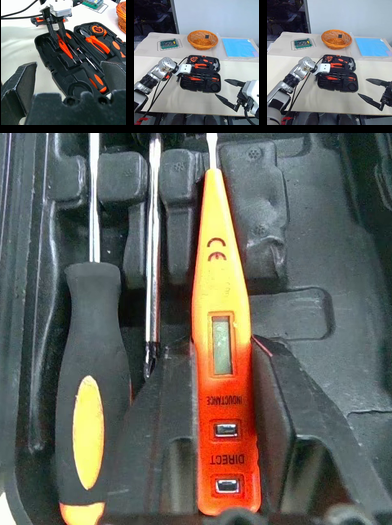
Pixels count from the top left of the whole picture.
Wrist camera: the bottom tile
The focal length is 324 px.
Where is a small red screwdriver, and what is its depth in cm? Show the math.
Location: (221, 370)
Edges: (192, 324), (251, 322)
Span in pixels = √((251 − 192)² + (324 − 322)²) = 59 px
Actual span ≈ 1.6 cm
Depth = focal length × actual span ÷ span in pixels = 324 × 1.6 ÷ 59 = 8.8 cm
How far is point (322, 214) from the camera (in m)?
0.114
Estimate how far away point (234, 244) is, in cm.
9.5
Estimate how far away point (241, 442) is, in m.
0.085
